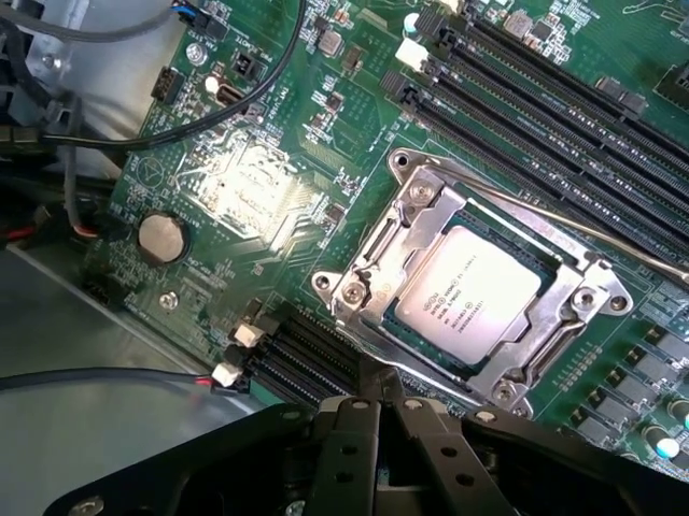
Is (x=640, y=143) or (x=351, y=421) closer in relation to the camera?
(x=351, y=421)

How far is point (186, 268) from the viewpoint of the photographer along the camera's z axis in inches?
7.09

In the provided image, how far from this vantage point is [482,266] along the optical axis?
15.1cm

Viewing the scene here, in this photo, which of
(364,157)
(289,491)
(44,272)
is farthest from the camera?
(44,272)

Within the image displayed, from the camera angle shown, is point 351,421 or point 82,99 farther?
point 82,99

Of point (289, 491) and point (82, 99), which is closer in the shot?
point (289, 491)

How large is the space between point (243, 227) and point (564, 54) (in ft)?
0.428

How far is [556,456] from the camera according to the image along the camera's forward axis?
87 mm

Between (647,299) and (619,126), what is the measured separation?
0.205ft

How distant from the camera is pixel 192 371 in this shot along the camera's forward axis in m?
0.182

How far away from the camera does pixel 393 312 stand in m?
0.163

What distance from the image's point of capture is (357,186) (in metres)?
0.160

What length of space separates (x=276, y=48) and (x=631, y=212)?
0.451 ft

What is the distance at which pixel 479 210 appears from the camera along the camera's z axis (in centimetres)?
15.1

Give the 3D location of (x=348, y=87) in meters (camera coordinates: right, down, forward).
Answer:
(0.002, -0.064, 0.153)

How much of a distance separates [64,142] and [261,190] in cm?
6.7

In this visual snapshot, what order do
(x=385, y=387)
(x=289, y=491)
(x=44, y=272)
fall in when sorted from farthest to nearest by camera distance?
(x=44, y=272), (x=385, y=387), (x=289, y=491)

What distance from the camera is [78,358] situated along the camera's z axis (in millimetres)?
156

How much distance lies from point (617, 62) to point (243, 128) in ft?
0.431

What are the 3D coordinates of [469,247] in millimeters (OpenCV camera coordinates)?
(45, -5, 150)

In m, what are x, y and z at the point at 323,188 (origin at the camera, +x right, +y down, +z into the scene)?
(-0.008, -0.029, 0.163)

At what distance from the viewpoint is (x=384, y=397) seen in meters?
0.125

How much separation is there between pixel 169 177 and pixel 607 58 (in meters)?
0.165
